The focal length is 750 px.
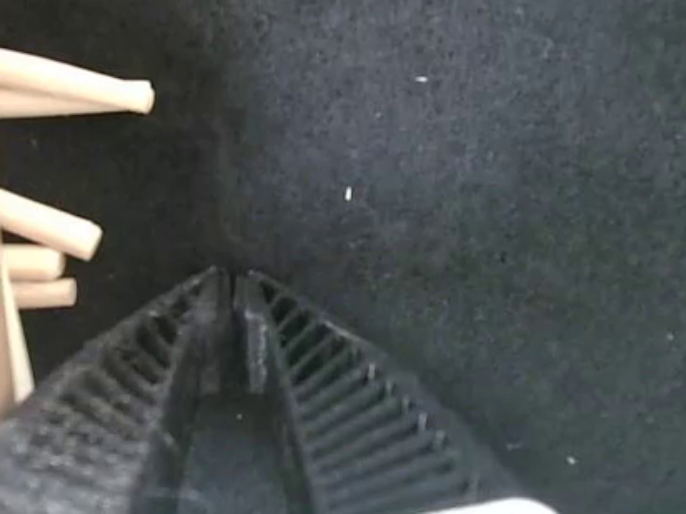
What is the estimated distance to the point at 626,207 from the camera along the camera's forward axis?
14.8 cm

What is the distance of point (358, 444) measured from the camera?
3.78 inches

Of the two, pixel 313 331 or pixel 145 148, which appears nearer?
pixel 313 331

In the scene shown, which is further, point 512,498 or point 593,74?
point 593,74

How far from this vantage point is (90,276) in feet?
0.479

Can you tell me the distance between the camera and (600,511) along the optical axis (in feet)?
0.528

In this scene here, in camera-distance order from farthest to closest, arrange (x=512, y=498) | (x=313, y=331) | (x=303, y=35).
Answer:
(x=303, y=35)
(x=313, y=331)
(x=512, y=498)

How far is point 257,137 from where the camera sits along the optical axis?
0.466ft

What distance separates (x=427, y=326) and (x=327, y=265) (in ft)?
0.076

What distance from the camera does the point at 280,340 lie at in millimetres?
116

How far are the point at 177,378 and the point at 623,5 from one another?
103 mm

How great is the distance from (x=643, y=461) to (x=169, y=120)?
11.5 cm

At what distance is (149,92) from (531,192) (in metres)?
0.075

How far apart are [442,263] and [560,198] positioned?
25 millimetres

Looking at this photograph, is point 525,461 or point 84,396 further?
point 525,461

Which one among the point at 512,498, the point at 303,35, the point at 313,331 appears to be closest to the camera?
the point at 512,498

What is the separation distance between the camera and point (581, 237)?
14.9cm

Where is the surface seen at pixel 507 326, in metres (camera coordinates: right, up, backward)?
(0.032, -0.013, -0.152)

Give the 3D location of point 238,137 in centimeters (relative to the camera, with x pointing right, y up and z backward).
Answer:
(-2.0, 2.3, -14.2)

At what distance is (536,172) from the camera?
146mm

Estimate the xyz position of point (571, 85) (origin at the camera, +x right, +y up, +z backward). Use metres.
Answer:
(0.042, 0.032, -0.143)

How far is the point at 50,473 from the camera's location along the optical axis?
3.45 inches

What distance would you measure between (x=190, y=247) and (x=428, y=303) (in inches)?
1.88
